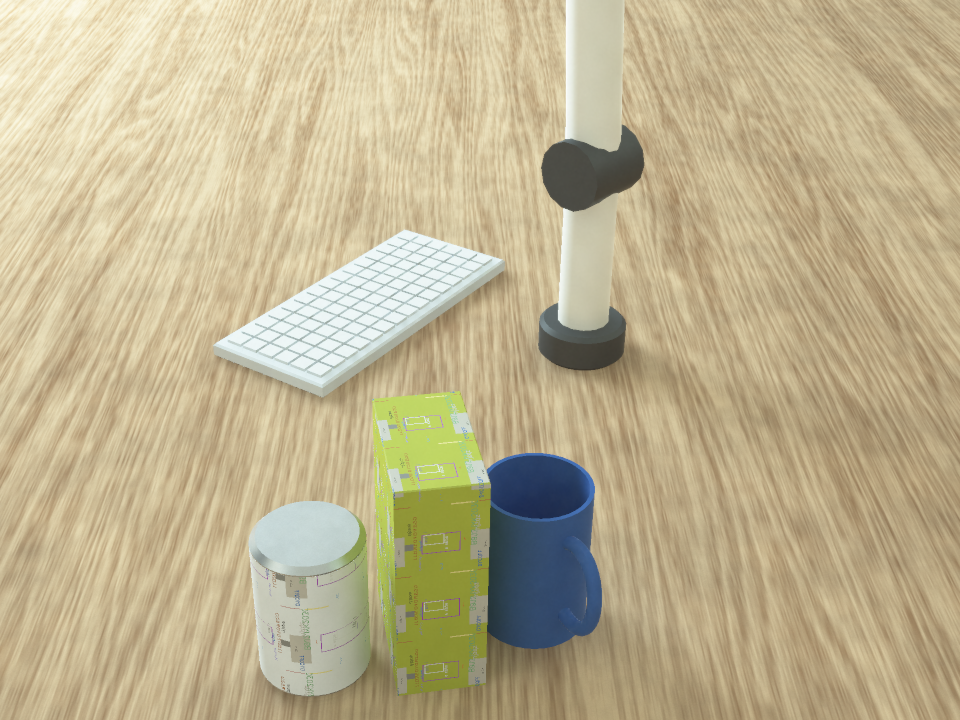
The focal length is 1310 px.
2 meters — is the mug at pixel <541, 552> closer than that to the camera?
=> yes
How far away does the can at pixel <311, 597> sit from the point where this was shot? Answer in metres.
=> around 0.81 meters
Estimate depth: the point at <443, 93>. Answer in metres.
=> around 1.84 meters
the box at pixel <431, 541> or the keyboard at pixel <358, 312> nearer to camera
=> the box
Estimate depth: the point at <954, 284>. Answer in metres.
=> around 1.37 meters
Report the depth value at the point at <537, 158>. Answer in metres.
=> around 1.64 meters
